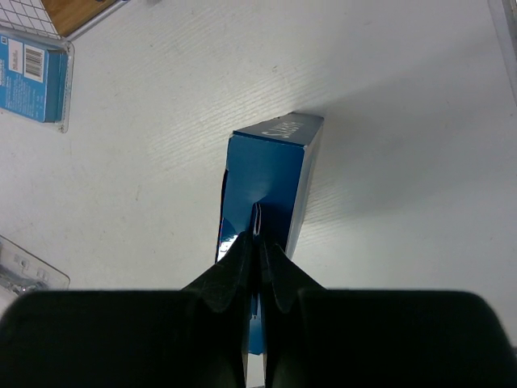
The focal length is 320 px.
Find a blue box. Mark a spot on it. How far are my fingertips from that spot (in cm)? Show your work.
Where the fingertips would meet: pixel (250, 233), depth ≈ 14.9 cm
Blue box: pixel (33, 69), depth ≈ 33.8 cm
Forward = object depth - fingertip depth = 33.8 - 14.9 = 18.9 cm
Right of the fingertips ≈ -23.7 cm
Down from the fingertips ≈ -15.2 cm
Total distance = √(forward² + right² + down²) = √(18.9² + (-23.7)² + (-15.2)²) = 33.9 cm
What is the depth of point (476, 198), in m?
0.294
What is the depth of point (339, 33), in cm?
28.2
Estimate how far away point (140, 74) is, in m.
0.335
